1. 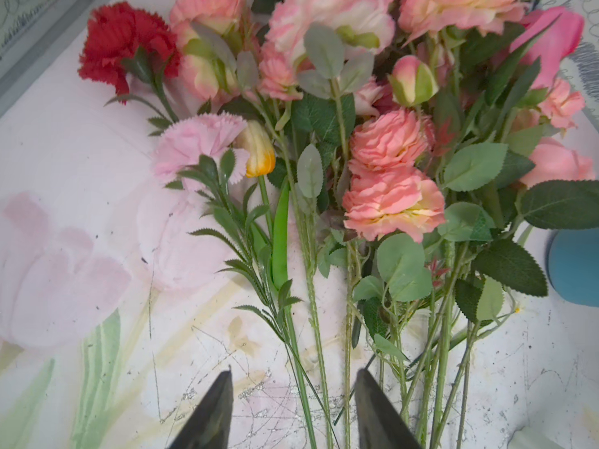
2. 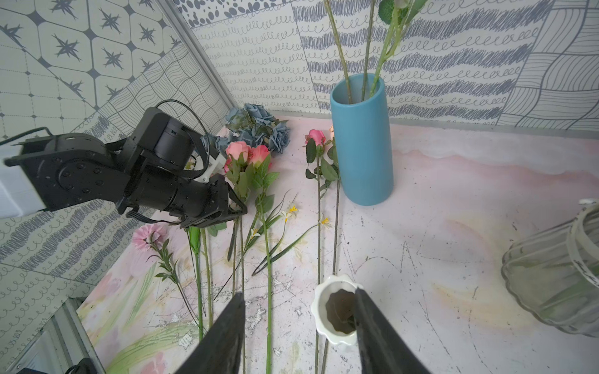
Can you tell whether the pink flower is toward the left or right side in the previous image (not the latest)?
right
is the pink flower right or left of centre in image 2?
left
